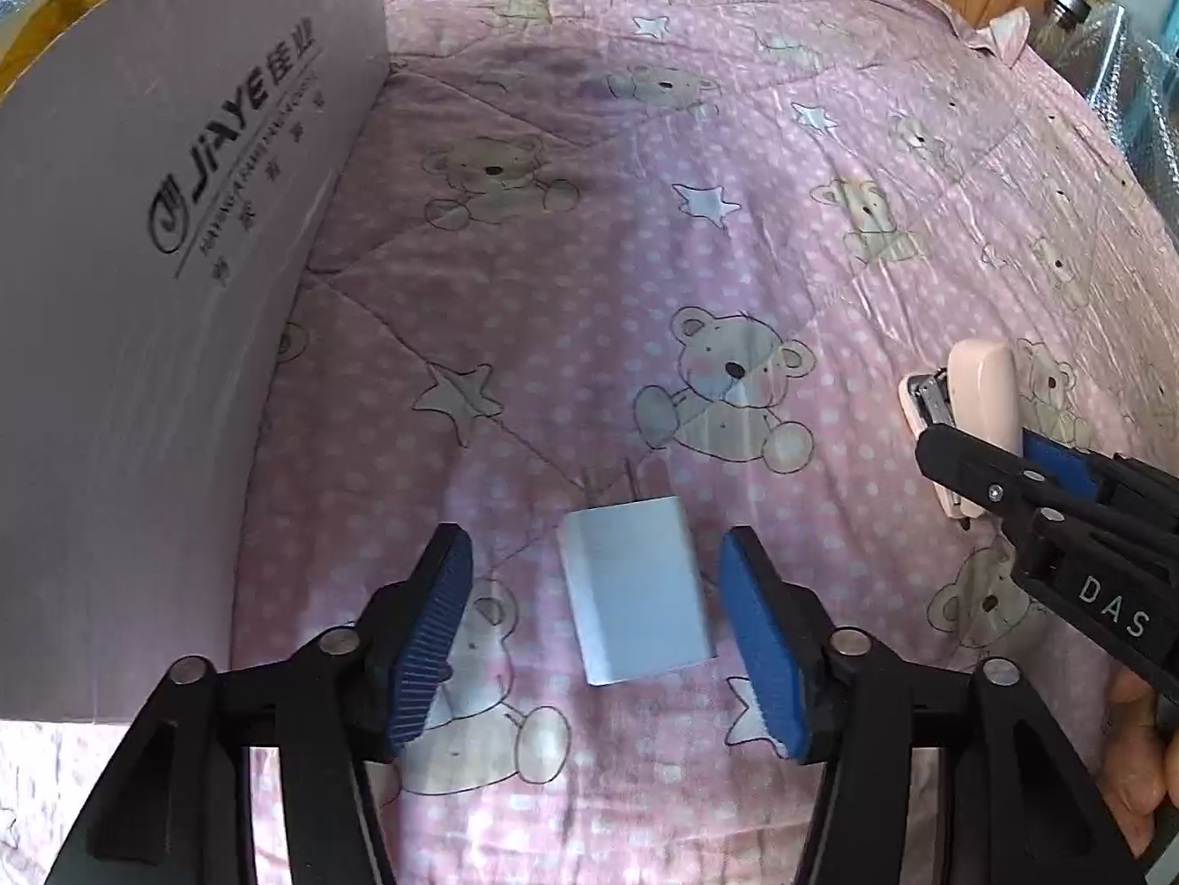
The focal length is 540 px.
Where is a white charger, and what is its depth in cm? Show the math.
Pixel: (639, 601)
Edge pixels: (570, 602), (699, 578)
Apparent span = sqrt((699 - 570)^2 + (602 - 578)^2) = 131 px
True span: about 3.1 cm
Distance = focal length * true span / apparent span = 540 * 3.1 / 131 = 12.8 cm
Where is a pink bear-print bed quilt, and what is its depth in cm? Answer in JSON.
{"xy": [772, 168], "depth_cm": 23.4}
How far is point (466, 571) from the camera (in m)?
0.12
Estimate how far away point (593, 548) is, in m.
0.12
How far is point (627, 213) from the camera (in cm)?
20.5
